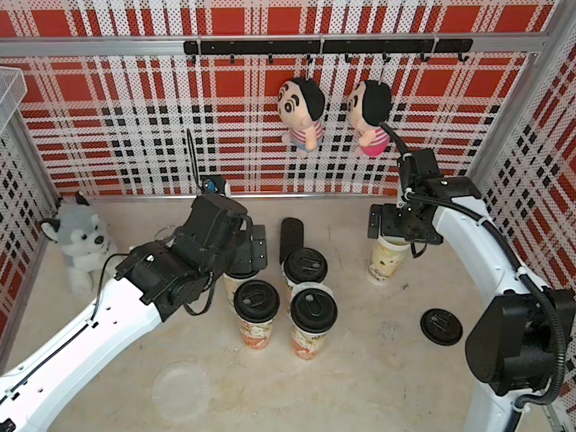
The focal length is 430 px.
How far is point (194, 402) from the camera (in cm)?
87.2
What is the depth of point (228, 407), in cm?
86.8
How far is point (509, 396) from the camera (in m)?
0.553
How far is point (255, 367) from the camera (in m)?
0.916
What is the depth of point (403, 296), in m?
1.039
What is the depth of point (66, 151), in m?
1.157
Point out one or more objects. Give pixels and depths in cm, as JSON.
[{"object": "black glasses case", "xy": [292, 231], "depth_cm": 113.7}, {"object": "hanging boy doll striped shirt", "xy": [301, 104], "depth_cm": 92.9}]
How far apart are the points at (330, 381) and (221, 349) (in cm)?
23.9
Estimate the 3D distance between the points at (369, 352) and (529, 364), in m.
0.433
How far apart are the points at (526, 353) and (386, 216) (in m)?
0.371
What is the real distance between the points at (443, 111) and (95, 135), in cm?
87.8
